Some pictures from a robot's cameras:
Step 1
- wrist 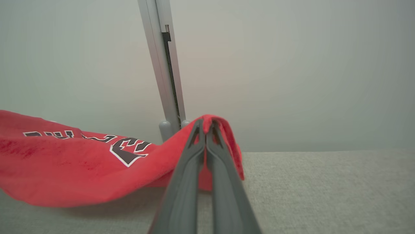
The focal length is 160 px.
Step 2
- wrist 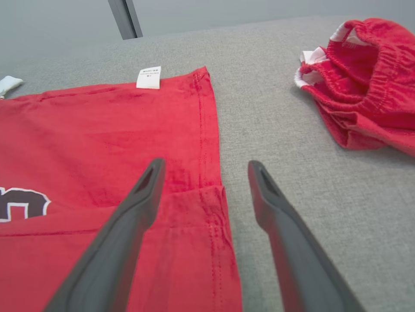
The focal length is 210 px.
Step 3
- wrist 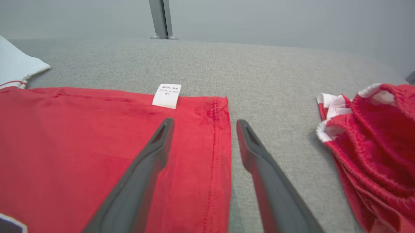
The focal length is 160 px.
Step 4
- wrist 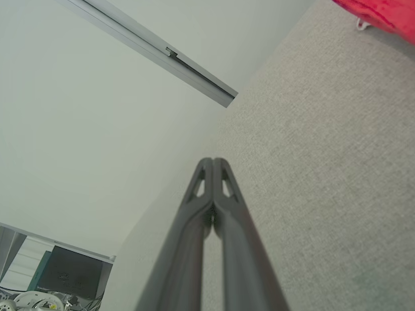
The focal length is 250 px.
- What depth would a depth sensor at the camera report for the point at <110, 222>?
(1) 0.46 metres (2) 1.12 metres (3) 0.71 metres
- 2
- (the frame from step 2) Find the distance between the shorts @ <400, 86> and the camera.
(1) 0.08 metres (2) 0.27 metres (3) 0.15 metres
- 3
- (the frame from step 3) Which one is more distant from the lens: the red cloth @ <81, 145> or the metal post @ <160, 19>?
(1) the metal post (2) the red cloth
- 1
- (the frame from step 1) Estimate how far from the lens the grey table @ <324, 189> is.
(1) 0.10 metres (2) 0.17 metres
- 2
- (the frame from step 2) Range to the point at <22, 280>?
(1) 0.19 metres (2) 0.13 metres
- 2
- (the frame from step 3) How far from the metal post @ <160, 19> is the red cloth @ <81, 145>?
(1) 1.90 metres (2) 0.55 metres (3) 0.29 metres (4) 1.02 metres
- 2
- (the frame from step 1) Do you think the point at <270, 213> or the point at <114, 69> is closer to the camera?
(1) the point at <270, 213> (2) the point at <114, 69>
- 1
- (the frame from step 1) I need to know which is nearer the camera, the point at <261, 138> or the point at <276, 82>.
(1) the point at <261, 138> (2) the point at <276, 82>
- 2
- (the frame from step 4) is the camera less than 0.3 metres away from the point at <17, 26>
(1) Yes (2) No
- 2
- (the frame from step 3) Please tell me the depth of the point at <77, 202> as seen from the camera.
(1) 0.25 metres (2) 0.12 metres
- 2
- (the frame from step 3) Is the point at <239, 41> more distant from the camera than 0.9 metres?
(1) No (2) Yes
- 1
